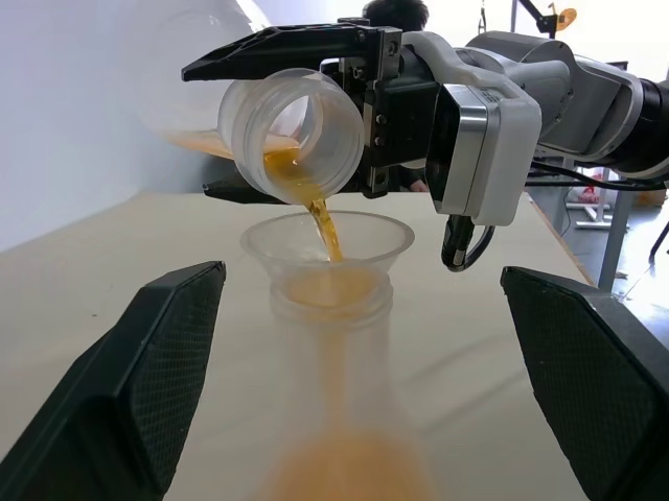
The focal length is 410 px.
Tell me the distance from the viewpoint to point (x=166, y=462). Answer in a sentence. Point (x=166, y=462) lies at roughly 6.8 centimeters from the camera.
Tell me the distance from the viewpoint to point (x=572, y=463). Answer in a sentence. Point (x=572, y=463) lies at roughly 7.3 centimeters from the camera.
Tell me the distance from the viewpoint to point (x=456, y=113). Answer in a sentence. Point (x=456, y=113) lies at roughly 13.4 centimeters from the camera.
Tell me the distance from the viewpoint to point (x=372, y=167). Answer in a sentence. Point (x=372, y=167) lies at roughly 16.8 centimeters from the camera.
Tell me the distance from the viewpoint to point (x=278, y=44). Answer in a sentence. Point (x=278, y=44) lies at roughly 14.4 centimeters from the camera.
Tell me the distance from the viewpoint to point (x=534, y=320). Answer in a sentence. Point (x=534, y=320) lies at roughly 8.6 centimeters from the camera.
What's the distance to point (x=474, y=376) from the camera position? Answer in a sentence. Point (x=474, y=376) appears at a camera distance of 28.4 centimeters.
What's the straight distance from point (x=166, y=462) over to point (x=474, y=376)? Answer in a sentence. In the real scene, point (x=166, y=462) and point (x=474, y=376) are separated by 25.5 centimeters, point to point.
